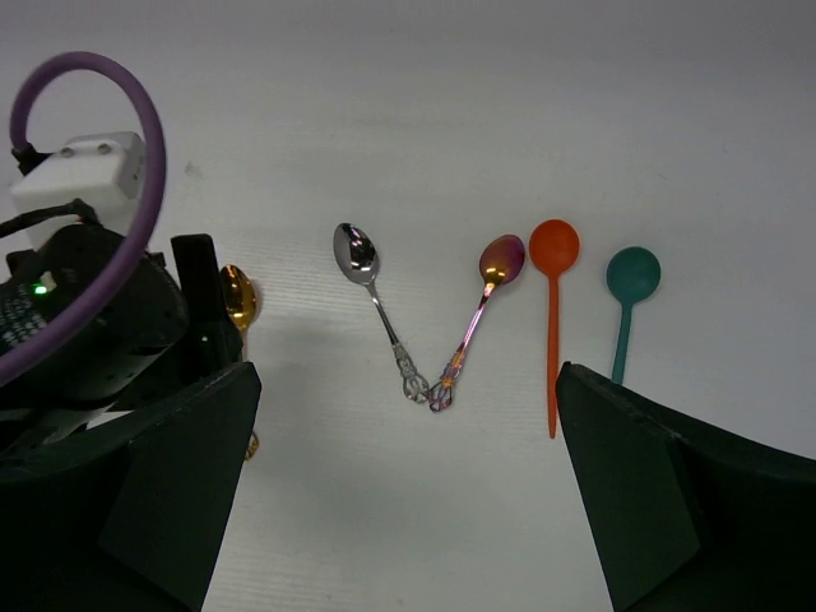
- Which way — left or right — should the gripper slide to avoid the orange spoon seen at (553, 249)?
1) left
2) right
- 1)
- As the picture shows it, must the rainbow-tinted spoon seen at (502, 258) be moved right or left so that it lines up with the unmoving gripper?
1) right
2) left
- 2)
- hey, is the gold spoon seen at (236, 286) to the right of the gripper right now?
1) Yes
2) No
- 2)
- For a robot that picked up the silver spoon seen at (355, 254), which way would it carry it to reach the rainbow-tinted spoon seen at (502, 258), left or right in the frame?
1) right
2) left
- 1)
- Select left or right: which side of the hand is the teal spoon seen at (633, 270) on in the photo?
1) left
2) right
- 2)
